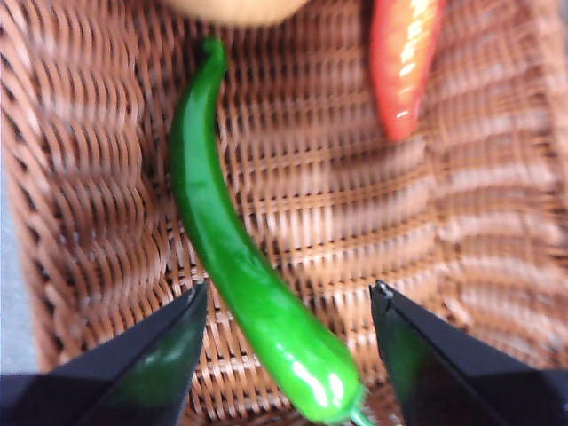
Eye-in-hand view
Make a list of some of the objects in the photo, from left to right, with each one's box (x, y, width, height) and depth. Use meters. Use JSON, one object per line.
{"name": "brown wicker basket", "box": [0, 0, 568, 425], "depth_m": 0.191}
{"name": "green chili pepper", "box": [170, 39, 203, 387], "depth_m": 0.155}
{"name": "red chili pepper", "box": [370, 0, 76, 141], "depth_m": 0.174}

